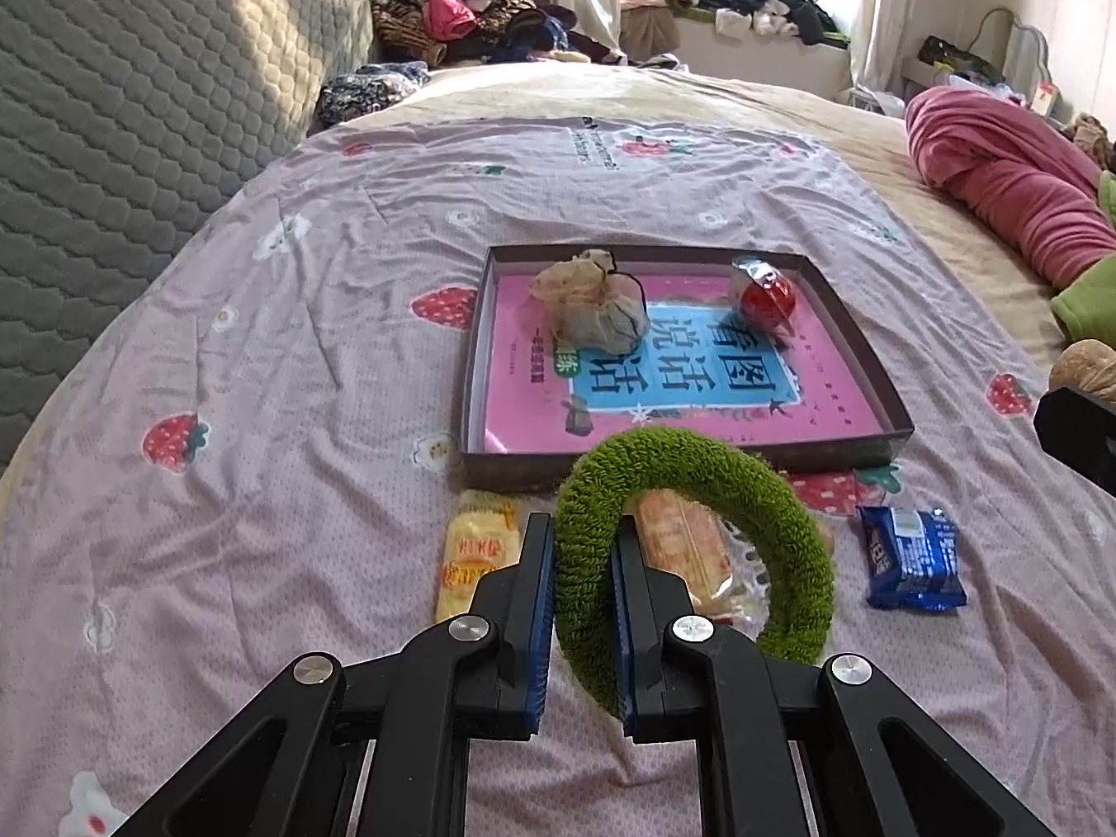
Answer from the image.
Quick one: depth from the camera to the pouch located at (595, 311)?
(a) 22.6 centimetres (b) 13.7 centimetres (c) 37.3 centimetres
c
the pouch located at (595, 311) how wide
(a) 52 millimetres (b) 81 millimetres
b
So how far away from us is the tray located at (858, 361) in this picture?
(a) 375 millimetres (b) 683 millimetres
a
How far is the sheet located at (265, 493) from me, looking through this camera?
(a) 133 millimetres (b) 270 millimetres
b
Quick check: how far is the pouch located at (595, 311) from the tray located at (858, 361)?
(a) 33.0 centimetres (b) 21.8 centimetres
b
